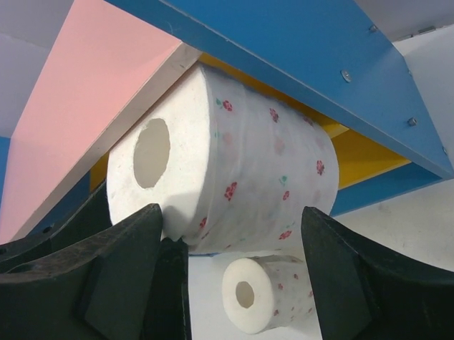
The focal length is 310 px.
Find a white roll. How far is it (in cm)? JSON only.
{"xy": [223, 157], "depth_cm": 13.7}
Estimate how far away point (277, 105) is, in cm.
18.4
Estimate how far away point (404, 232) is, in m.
0.42
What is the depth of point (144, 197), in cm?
16.7
